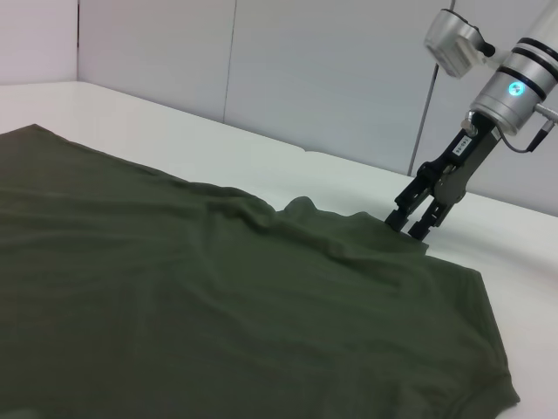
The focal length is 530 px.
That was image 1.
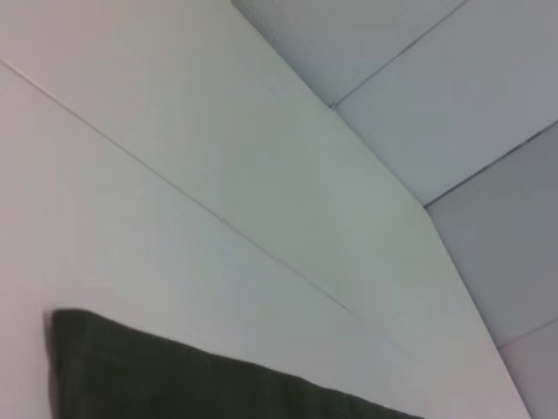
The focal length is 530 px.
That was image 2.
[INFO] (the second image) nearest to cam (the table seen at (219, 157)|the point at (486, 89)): the table seen at (219, 157)
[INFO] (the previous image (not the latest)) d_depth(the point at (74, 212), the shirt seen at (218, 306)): 0.121 m
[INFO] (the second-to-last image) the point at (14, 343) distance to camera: 0.355 m
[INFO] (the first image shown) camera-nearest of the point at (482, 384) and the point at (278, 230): the point at (482, 384)
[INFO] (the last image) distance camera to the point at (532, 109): 1.068 m
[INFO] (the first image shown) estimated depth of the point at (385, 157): 0.886 m
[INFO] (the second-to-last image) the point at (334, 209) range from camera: 0.681 m
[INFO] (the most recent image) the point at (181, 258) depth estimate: 0.340 m
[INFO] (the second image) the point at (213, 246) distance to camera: 0.380 m
